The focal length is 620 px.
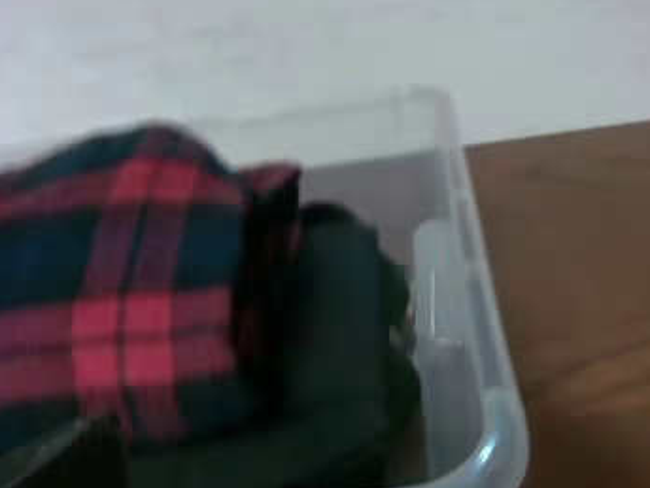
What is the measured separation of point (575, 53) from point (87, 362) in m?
0.509

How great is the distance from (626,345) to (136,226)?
0.262m

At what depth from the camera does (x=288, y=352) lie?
229 mm

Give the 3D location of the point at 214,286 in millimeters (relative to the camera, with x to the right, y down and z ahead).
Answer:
(-34, 13, 202)

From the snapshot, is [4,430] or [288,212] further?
[288,212]

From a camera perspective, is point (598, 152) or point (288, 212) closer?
point (288, 212)

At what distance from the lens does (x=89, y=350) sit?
196mm

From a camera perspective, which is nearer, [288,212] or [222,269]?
[222,269]

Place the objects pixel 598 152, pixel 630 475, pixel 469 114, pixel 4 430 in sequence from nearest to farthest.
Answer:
pixel 4 430
pixel 630 475
pixel 598 152
pixel 469 114

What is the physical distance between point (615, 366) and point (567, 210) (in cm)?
17.5

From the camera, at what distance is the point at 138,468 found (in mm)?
206

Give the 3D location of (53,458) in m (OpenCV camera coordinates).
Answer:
(-0.034, 0.027, 0.085)

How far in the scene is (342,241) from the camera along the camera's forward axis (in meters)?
0.301

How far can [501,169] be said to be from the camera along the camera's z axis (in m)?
0.543

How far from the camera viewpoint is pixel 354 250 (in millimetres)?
293

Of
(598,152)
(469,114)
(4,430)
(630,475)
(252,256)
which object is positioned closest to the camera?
(4,430)

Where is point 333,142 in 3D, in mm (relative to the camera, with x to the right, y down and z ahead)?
(11, -99, 609)

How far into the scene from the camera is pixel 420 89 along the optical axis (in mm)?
578

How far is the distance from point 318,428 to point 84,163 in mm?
151

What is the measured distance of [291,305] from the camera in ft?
0.831

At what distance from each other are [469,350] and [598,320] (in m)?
0.216

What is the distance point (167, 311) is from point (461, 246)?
96mm

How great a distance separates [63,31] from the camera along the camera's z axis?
0.576m
